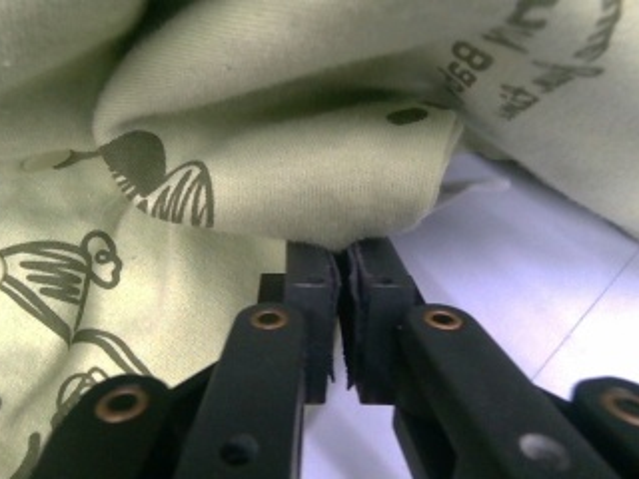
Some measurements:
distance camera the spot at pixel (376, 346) It's 8.0 cm away.
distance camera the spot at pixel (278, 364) It's 6.2 cm away.
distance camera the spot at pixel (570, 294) It's 11.5 cm away.
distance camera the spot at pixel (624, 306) It's 11.5 cm away.
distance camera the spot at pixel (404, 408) It's 7.5 cm away.
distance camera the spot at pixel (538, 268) It's 11.7 cm away.
